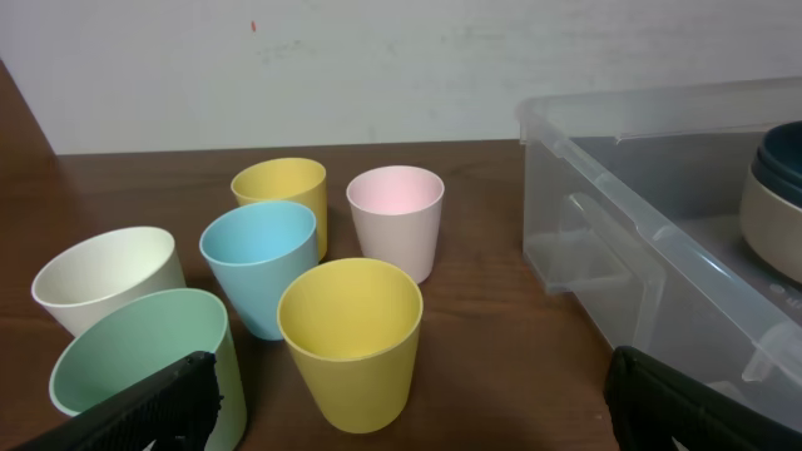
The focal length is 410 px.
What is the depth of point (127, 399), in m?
0.071
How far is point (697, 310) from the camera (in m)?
0.171
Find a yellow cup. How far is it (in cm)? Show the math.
Position in the image: (352, 302)
Opposite edges: (325, 263), (400, 412)
Apparent span = √((400 - 325)² + (412 - 263)²) = 167 px
Actual span ≈ 9.8 cm
Distance = focal length × actual span / apparent span = 410 × 9.8 / 167 = 24.1 cm
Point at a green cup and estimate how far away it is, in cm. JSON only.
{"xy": [171, 325], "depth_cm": 23.3}
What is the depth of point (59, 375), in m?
0.187
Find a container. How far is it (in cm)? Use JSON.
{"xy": [642, 154], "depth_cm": 35.2}
